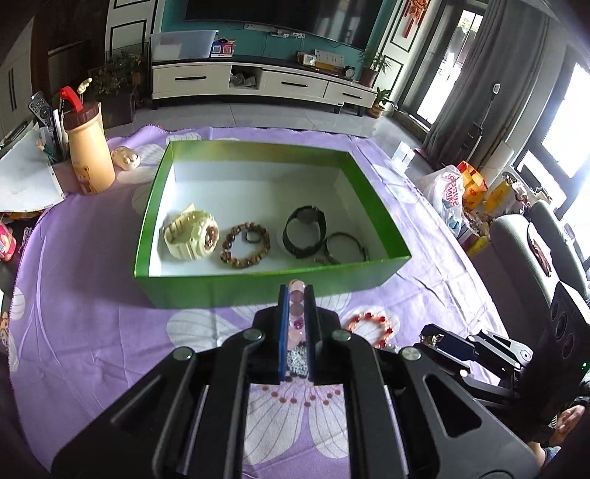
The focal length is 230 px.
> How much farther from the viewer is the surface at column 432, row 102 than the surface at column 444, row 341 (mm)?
1975 millimetres.
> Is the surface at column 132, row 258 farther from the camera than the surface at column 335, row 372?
Yes.
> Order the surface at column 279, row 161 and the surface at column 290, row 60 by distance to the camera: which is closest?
The surface at column 279, row 161.
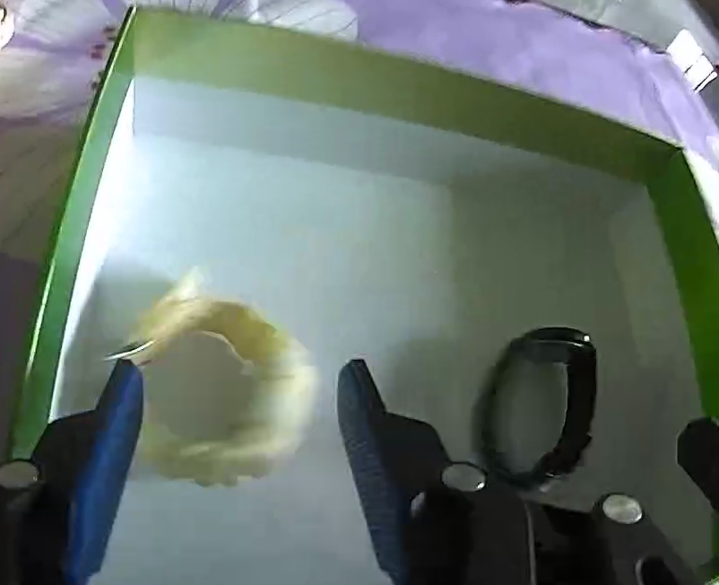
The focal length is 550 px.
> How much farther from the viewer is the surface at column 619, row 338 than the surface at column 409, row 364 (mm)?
49 millimetres.
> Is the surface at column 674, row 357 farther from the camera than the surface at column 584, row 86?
No.
